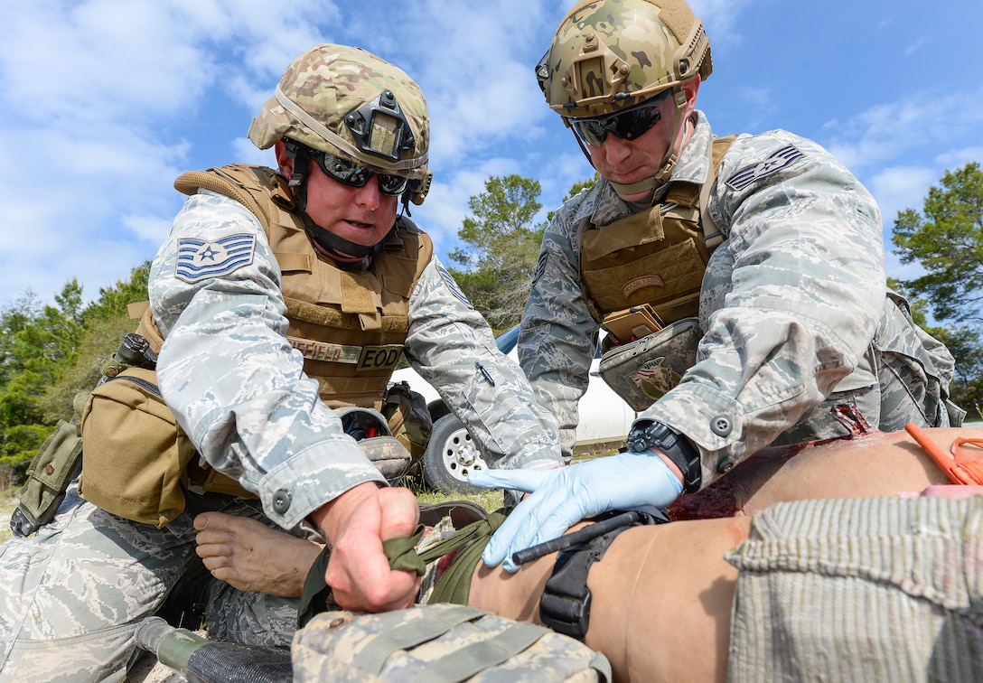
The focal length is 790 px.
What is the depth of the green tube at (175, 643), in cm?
83.1
